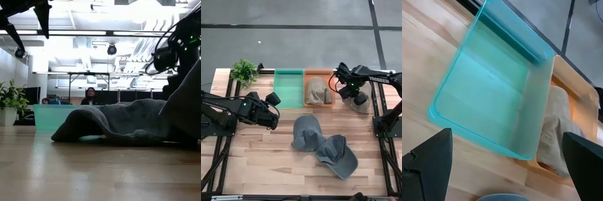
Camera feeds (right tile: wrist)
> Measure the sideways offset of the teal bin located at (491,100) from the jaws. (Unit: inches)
Left by 1.2 in
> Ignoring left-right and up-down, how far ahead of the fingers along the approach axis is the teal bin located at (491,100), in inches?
About 10.3 in
